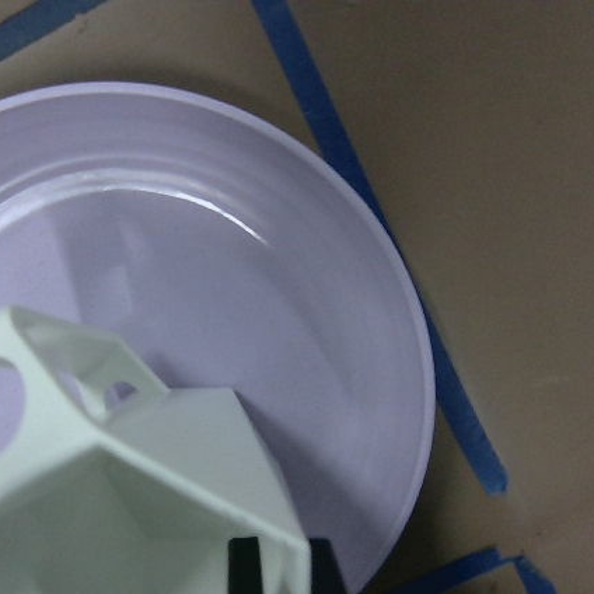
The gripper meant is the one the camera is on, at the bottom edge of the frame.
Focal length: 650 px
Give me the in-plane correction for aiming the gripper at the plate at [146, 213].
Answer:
Left by 4.2 cm and up by 9.3 cm.
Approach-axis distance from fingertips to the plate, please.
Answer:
Approx. 6.3 cm.
